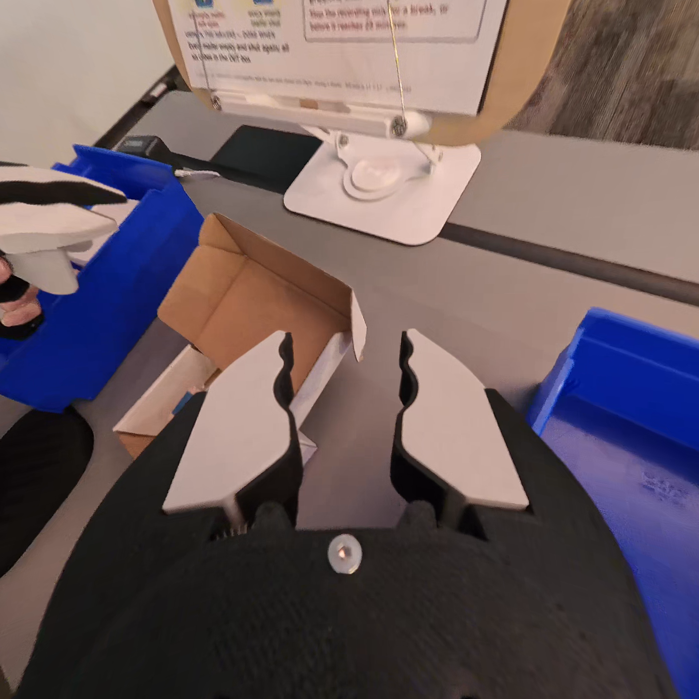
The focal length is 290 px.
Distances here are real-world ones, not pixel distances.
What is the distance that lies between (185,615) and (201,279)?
26.3 cm

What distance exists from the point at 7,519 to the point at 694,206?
29.53 inches

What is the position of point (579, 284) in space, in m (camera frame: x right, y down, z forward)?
(0.216, -0.061, 0.275)

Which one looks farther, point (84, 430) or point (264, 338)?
point (84, 430)

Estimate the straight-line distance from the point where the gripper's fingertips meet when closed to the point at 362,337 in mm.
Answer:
56

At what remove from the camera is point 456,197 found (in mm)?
341

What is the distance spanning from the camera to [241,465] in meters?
0.07

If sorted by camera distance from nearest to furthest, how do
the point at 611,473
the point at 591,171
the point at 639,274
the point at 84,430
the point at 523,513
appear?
the point at 523,513
the point at 611,473
the point at 639,274
the point at 591,171
the point at 84,430

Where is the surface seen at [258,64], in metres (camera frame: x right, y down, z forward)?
(-0.075, -0.235, 0.242)

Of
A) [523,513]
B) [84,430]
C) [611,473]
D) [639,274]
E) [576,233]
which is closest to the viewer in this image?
[523,513]

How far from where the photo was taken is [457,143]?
0.21 meters

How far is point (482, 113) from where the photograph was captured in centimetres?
18.8

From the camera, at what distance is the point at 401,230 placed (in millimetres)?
341

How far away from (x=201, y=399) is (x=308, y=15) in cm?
27.3

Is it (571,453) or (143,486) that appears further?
(571,453)

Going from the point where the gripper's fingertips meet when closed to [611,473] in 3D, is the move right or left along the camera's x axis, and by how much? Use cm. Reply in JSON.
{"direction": "right", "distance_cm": 19.5}

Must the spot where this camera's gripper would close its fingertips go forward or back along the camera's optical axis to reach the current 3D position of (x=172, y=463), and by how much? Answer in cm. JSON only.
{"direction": "back", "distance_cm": 7.5}

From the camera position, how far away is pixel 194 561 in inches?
1.94

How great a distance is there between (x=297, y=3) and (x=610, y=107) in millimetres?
1710

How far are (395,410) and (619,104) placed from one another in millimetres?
1800

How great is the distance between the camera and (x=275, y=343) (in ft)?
0.39

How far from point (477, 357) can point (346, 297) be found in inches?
5.81

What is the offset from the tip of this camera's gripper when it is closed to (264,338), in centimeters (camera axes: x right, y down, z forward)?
(-7.3, -0.3, 11.3)

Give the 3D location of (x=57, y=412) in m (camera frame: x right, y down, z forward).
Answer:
(-0.324, 0.070, 0.325)

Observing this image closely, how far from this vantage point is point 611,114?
47.82 inches

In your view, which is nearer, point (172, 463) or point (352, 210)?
point (172, 463)

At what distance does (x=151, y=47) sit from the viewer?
2.24m
